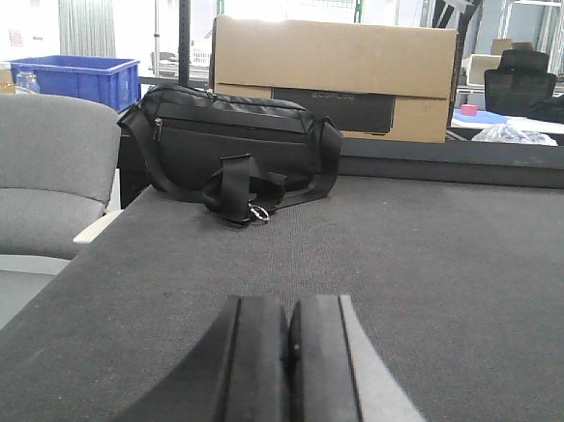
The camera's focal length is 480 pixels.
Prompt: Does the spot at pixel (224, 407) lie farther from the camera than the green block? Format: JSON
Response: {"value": null}

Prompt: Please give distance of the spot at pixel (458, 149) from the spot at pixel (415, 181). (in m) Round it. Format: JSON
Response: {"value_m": 0.10}

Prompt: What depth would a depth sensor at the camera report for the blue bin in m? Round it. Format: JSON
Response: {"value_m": 1.36}

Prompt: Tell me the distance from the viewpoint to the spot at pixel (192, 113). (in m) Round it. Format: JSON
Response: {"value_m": 0.74}

